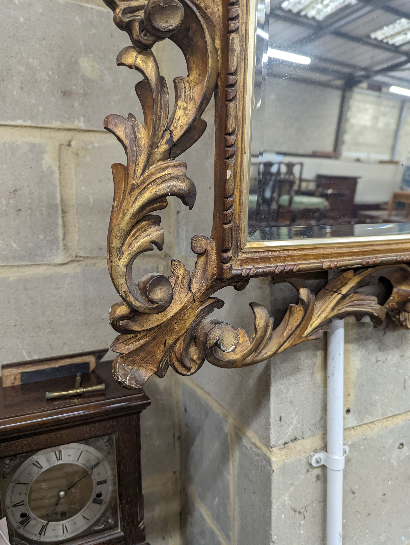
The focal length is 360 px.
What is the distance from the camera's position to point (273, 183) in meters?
0.43

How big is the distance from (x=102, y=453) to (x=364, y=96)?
0.68 metres

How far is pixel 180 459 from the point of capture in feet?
2.97

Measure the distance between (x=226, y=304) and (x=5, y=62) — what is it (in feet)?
1.88

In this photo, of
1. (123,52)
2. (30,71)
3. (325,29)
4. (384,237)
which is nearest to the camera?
(123,52)

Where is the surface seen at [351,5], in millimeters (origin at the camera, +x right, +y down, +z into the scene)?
(177, -322, 440)

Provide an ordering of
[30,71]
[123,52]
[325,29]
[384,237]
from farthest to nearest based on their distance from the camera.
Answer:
[30,71], [384,237], [325,29], [123,52]

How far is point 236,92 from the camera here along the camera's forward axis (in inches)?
14.9

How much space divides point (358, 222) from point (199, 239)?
0.78ft

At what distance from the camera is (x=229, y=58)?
0.37 metres

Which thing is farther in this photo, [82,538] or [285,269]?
[82,538]

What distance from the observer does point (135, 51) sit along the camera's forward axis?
0.35 m

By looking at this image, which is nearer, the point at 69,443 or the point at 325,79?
the point at 325,79

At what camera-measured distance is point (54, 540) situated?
0.60 metres

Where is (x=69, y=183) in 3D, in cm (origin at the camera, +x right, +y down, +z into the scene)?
(-27, -17, 72)

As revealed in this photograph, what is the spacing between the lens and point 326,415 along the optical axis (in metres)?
0.60

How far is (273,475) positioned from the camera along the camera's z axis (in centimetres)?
55

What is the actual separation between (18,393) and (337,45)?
71 centimetres

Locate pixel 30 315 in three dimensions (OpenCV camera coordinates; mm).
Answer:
(-343, 84, 719)

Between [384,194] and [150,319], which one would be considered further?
[384,194]

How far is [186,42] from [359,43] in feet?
0.76

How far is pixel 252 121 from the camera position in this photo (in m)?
0.39

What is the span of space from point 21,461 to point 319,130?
2.14 feet
